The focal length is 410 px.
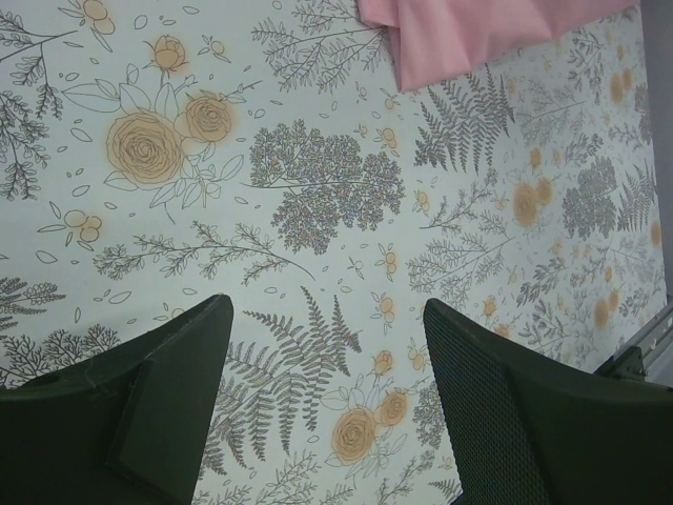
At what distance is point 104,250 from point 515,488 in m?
0.207

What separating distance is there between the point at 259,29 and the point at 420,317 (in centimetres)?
24.1

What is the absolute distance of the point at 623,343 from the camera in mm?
567

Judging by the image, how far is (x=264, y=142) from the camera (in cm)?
26.1

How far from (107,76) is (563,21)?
327 mm

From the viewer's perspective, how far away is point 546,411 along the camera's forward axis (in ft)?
0.214

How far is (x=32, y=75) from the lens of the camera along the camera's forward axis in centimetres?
19.3

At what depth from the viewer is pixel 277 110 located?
10.46 inches

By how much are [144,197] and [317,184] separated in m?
0.112

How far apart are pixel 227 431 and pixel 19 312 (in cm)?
12.9

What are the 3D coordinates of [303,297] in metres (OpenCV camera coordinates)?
(-0.017, 0.027, 0.278)

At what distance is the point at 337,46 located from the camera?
11.50 inches

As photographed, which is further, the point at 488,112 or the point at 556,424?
the point at 488,112

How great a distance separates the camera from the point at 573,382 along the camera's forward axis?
0.074m

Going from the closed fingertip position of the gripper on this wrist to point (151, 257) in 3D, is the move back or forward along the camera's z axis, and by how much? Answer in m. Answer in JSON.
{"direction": "forward", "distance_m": 0.074}

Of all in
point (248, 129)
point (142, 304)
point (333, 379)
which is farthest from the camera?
point (333, 379)

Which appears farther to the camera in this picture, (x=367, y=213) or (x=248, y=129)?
(x=367, y=213)

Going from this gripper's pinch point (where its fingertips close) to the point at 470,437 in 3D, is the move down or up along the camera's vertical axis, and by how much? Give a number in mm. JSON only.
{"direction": "down", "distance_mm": 26}

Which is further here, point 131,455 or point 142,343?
point 142,343

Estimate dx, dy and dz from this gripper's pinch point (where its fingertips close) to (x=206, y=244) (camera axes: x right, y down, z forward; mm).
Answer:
(-70, -25, 91)

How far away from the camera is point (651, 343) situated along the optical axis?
62.4 centimetres

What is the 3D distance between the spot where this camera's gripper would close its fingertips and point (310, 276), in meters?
0.132

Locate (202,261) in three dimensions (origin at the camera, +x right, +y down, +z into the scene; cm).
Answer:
(-7.3, 0.3, 23.9)

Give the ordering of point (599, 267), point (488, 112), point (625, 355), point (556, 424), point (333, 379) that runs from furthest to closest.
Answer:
1. point (625, 355)
2. point (599, 267)
3. point (488, 112)
4. point (333, 379)
5. point (556, 424)

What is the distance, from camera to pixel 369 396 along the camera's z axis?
0.310 m

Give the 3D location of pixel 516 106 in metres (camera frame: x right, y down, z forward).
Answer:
(0.192, -0.152, 0.417)

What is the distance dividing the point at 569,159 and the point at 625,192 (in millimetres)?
160
